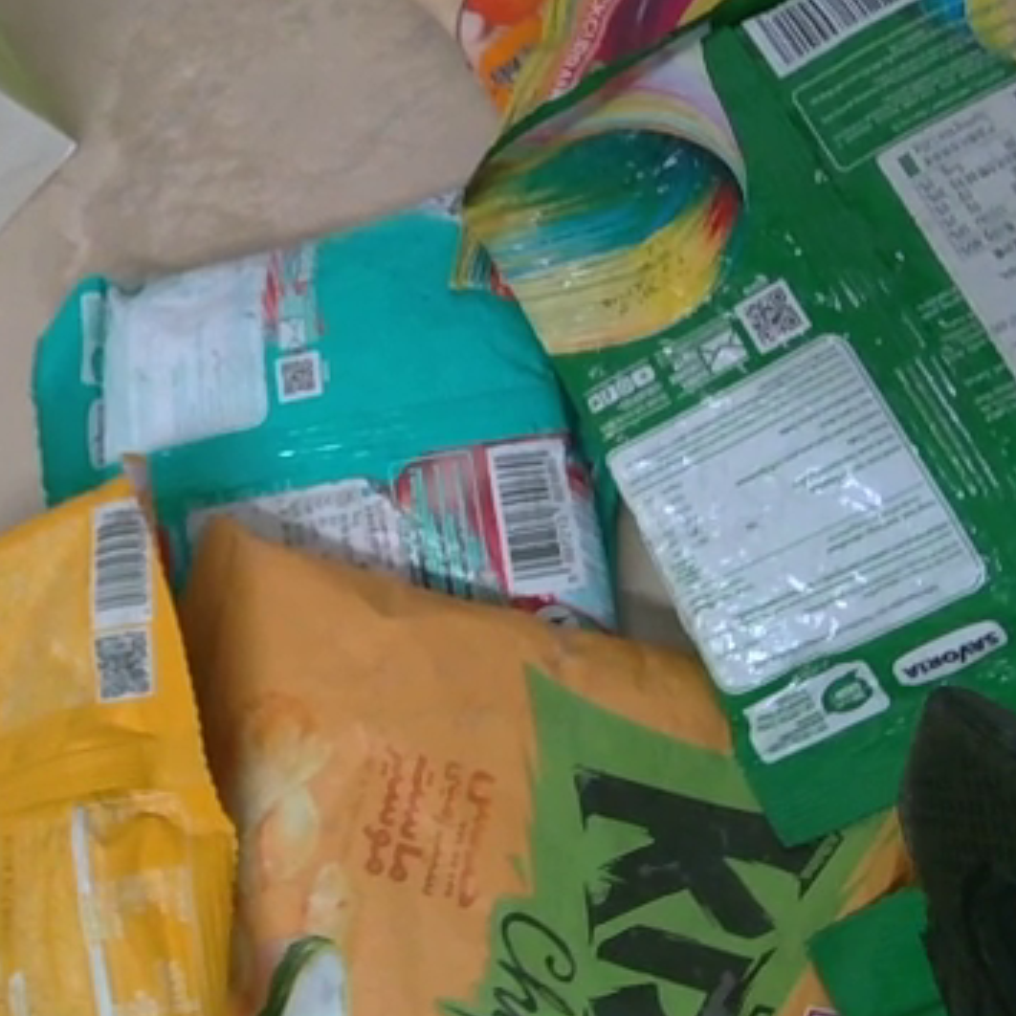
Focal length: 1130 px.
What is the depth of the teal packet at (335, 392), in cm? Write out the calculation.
True span ≈ 8.8 cm
Endpoints: (318, 550), (353, 227)
Span in pixels = √((353 - 318)² + (550 - 227)²) = 325 px
Depth = focal length × true span / span in pixels = 1130 × 8.8 / 325 = 30.6 cm
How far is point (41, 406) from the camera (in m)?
0.33
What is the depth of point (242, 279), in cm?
31.6
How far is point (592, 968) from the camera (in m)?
0.23
